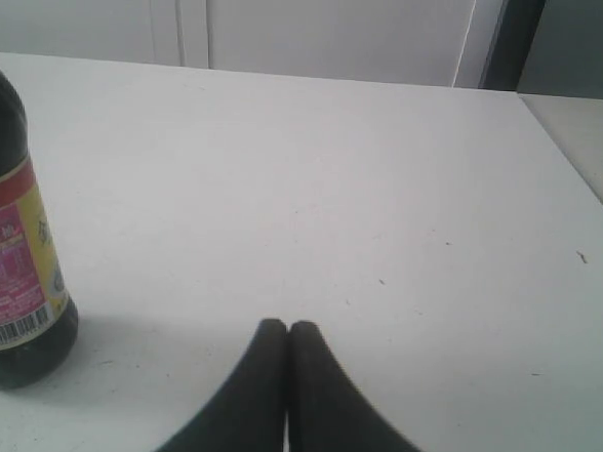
- The bottle seen at column 2, row 256 — how far ahead of the fingertips along the approach axis? A rough figure will do.
- Something like 0.11 m.
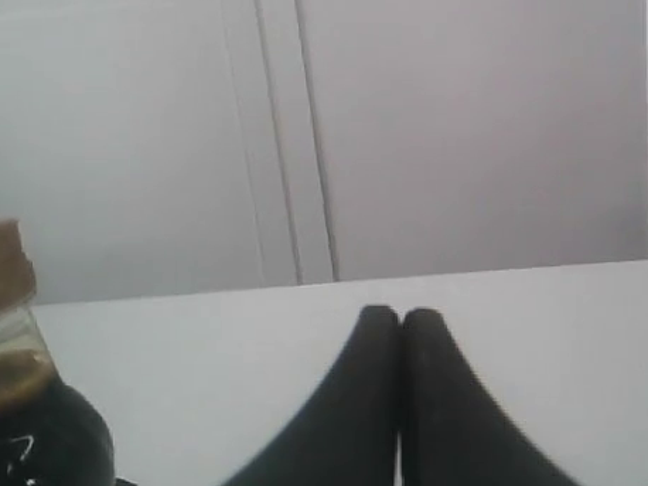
- The soy sauce bottle seen at column 13, row 445 — how far ahead of the fingertips along the approach axis? A rough figure will do.
- Something like 0.08 m.
